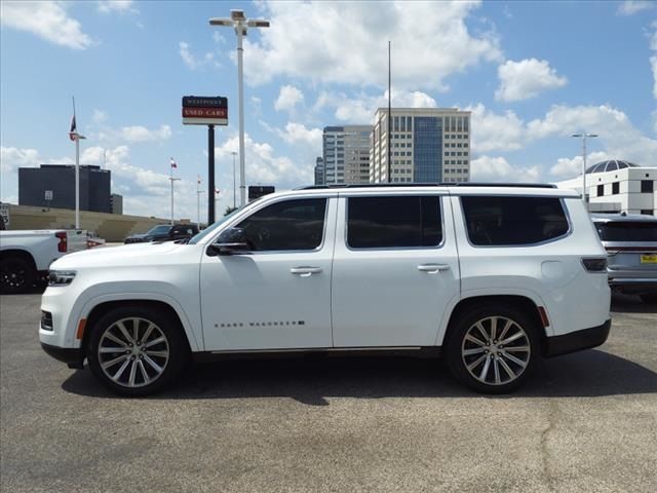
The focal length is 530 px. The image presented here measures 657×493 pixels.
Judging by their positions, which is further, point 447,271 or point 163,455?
point 447,271

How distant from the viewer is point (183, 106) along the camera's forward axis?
24.1 m

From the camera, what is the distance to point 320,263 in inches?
183

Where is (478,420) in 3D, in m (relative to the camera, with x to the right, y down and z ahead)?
(1.19, 1.38, 4.18)

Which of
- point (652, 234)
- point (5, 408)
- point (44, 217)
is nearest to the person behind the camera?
point (5, 408)

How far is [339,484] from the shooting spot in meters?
3.24

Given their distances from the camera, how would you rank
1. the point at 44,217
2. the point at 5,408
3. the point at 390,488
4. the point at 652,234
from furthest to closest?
1. the point at 44,217
2. the point at 652,234
3. the point at 5,408
4. the point at 390,488

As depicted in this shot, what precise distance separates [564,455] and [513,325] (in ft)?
4.47

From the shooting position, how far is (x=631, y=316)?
883 centimetres

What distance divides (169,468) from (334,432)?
1.20 m

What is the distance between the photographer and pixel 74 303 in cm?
468

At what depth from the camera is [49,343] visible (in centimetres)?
479

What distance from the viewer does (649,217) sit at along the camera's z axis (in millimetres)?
9219

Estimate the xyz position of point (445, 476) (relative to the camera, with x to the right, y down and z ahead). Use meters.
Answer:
(0.73, 1.45, 3.32)

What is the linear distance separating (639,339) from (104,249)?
6683mm

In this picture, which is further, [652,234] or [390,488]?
[652,234]

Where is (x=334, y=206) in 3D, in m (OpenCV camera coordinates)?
(0.05, -0.36, 4.84)

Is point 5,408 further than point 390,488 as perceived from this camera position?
Yes

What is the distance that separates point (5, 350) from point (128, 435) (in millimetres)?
3710

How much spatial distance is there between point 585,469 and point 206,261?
130 inches

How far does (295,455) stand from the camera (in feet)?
11.9

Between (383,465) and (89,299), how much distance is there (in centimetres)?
292

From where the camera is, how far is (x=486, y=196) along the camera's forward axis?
490cm
